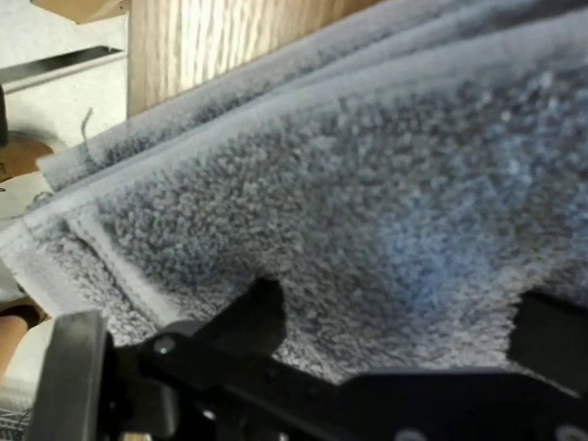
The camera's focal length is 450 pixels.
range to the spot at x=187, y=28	12 centimeters
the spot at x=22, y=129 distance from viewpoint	93 centimeters
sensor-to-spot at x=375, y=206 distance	12 centimeters
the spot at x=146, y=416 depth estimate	9 centimeters
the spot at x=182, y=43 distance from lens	12 centimeters
